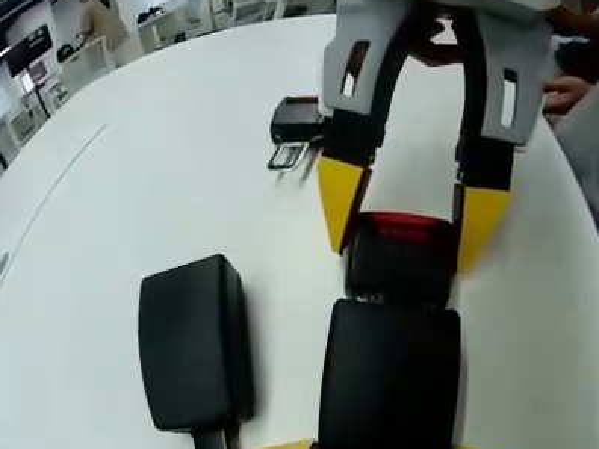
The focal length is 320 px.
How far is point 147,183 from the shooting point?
0.879 feet

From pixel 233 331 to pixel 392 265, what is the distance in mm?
79

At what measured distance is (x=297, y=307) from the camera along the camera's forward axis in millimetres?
161

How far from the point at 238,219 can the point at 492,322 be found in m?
0.165

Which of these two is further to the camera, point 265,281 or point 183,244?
point 183,244

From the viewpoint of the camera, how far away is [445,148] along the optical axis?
226 mm

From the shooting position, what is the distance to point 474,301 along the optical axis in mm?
143

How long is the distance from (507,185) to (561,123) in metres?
0.204

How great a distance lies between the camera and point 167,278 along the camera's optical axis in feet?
0.490

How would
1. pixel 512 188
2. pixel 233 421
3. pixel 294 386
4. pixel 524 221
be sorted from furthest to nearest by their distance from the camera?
1. pixel 512 188
2. pixel 524 221
3. pixel 294 386
4. pixel 233 421

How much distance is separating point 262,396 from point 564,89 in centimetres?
66.4

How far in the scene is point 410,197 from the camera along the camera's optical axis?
0.197 metres

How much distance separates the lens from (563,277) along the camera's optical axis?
140mm

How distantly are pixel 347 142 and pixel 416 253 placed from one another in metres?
0.062

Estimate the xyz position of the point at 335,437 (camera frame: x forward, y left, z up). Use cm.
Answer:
(9.1, -0.9, -7.2)

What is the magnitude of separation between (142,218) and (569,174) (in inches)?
13.63

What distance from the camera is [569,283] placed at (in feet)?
0.446

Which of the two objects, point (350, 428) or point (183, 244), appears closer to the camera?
point (350, 428)

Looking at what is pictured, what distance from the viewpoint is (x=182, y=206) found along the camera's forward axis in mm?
234

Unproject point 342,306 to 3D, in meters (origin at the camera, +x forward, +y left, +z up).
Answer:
(0.124, -0.017, -0.033)

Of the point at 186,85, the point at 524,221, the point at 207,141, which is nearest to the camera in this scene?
the point at 524,221

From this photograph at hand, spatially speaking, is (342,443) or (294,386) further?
(294,386)

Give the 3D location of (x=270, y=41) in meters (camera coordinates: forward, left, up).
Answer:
(0.489, 0.068, 0.316)
